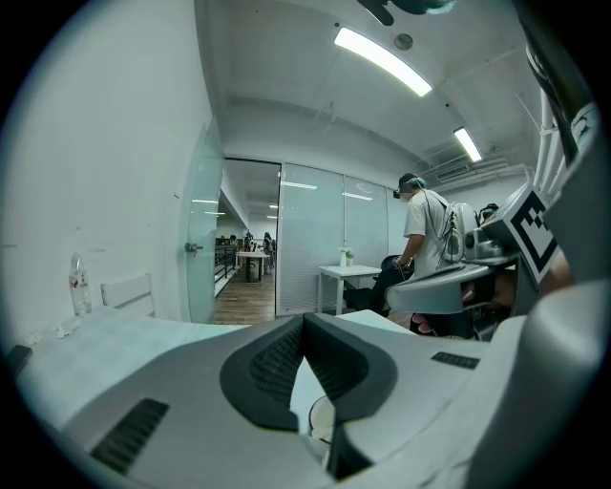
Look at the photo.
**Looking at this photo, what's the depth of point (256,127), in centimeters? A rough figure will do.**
186 centimeters

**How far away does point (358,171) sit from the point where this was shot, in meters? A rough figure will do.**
2.47 meters

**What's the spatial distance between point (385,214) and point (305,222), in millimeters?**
1718 millimeters

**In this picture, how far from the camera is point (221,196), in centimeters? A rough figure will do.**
275 centimeters

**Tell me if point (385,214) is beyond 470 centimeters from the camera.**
no

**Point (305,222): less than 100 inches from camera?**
yes

